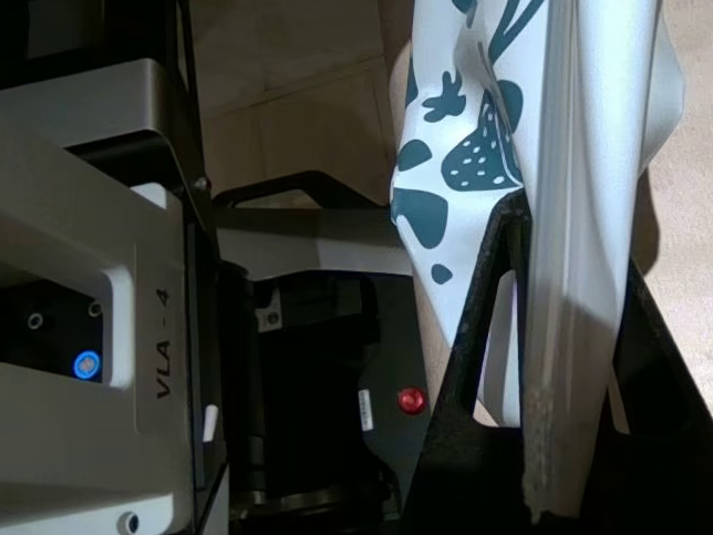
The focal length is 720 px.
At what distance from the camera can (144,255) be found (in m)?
0.42

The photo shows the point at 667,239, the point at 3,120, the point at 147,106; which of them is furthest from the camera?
the point at 147,106

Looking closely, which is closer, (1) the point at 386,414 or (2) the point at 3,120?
(2) the point at 3,120

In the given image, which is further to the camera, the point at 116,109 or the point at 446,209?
the point at 116,109

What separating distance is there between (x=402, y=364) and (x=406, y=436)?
0.08 metres

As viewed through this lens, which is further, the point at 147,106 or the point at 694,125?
the point at 147,106

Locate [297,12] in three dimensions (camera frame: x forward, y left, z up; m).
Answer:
(1.303, 0.102, 0.457)

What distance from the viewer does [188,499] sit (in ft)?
1.35

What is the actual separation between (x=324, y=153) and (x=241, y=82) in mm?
235

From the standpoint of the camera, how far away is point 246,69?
4.313 ft

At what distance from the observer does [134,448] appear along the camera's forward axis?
377 mm

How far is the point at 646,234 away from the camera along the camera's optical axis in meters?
0.21

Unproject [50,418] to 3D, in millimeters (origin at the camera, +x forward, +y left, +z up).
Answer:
(326, 124, -62)

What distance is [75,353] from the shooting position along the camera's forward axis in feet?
1.53

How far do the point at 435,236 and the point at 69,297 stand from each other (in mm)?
381

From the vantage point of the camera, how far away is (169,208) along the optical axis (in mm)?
453

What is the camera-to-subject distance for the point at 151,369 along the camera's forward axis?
1.325 feet

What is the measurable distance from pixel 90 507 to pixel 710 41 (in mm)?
364

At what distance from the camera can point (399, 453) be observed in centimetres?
74.2

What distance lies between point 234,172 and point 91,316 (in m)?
0.82

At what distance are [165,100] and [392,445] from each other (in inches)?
16.90

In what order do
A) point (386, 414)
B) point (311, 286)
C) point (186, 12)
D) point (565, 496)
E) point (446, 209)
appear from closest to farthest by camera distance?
1. point (565, 496)
2. point (446, 209)
3. point (186, 12)
4. point (386, 414)
5. point (311, 286)

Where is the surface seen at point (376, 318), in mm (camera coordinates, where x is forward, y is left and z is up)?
(822, -27, -57)
